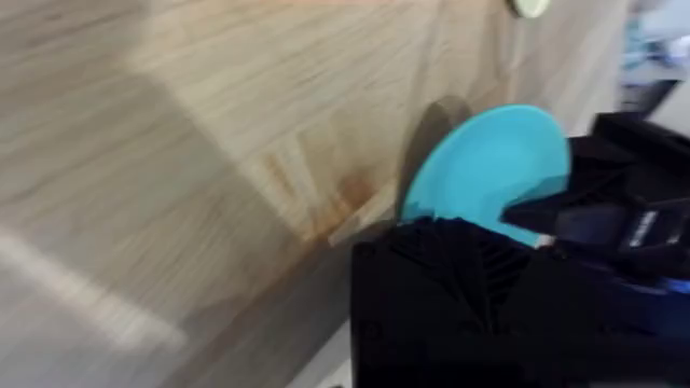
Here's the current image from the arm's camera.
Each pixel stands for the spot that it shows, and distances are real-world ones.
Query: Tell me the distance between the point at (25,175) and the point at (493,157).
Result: 19.4cm
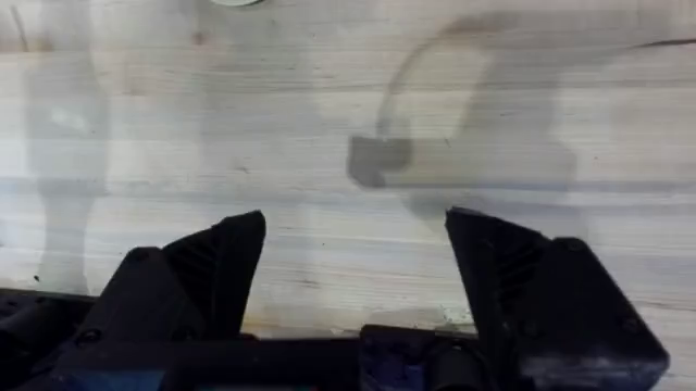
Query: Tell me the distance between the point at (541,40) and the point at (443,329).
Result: 28.7cm
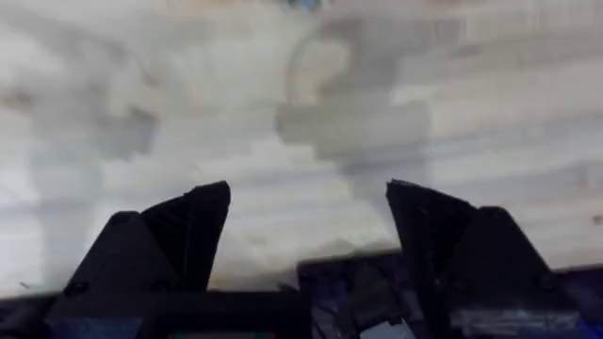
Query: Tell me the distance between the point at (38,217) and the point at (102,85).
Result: 22.2cm
